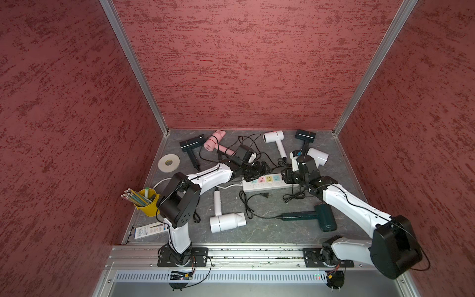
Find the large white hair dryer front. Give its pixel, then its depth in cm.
(221, 221), 77.8 cm
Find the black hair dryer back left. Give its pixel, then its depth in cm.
(188, 145), 107.4 cm
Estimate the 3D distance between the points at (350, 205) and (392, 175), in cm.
47.8
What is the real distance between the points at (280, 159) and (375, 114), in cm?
53.5
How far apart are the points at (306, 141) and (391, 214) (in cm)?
54.4
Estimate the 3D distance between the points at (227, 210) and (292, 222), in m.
0.319
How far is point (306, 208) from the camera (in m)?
0.897
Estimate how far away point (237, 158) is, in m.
0.729
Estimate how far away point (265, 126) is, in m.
1.242
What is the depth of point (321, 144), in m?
1.164
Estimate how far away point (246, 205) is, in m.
0.888
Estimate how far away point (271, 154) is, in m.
1.096
